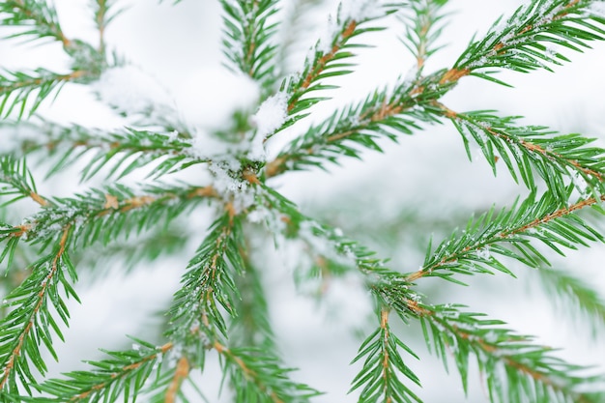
Input: Is the spot at (561, 14) nearer the camera than the fir branch at pixel (111, 212), or is it the reverse?
Output: the spot at (561, 14)
Input: How much extra depth does the conifer sprig at pixel (362, 126) have over the spot at (370, 12) in m? A rough figure will do.
Output: 0.04 m
Input: What distance is the spot at (33, 7) from the camera at in m? A rough figure will do.
Output: 0.33 m
Input: camera to the spot at (151, 191) distance pls
(Unit: m) A rough figure will do.
Output: 0.36 m
